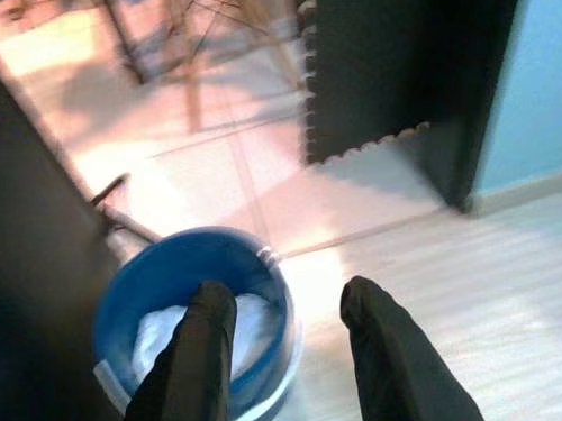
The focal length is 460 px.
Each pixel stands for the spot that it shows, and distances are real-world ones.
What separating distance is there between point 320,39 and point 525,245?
1.880ft

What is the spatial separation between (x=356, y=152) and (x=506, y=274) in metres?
0.480

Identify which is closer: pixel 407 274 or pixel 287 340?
pixel 287 340

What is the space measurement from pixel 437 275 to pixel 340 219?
0.826ft

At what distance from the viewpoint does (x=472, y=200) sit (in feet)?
3.187

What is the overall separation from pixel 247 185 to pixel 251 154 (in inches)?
4.77

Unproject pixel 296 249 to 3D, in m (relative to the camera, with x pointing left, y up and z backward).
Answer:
(-0.034, -0.088, -1.035)

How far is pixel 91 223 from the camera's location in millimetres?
947

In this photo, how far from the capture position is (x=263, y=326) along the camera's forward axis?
783 millimetres

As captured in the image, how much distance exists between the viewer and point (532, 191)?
0.977 m

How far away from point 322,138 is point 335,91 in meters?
0.153

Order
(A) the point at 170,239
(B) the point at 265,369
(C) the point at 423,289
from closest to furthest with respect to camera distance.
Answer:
(B) the point at 265,369 → (A) the point at 170,239 → (C) the point at 423,289

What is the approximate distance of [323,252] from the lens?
102.0cm

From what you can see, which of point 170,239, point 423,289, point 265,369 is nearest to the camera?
point 265,369

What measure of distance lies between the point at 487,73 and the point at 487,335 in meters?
0.455

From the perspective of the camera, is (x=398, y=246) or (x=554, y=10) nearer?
(x=554, y=10)

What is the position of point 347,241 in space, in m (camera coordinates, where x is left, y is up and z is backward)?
(-0.148, -0.070, -1.027)

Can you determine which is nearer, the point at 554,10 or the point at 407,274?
the point at 554,10

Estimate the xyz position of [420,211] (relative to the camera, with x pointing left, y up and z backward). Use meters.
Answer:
(-0.313, -0.003, -1.049)

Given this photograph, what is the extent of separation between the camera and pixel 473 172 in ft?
3.005

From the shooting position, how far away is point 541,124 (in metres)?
0.850

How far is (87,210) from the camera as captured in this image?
0.942 m

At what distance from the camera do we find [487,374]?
0.795 m
